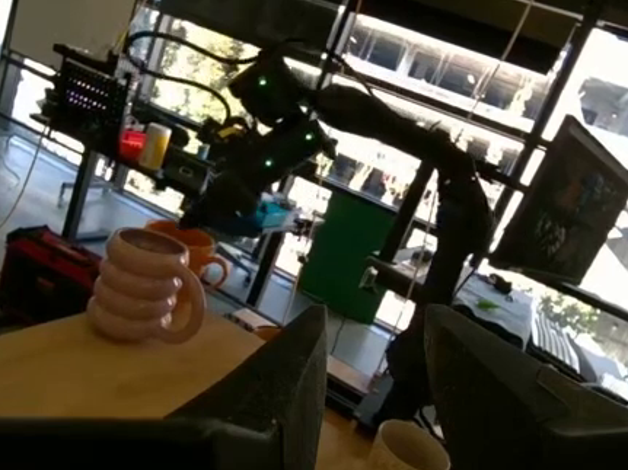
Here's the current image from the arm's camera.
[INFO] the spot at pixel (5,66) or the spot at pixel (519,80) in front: The spot at pixel (519,80).
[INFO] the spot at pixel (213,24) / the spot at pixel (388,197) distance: 2.09 m.
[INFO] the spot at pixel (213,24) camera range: 3.98 m.
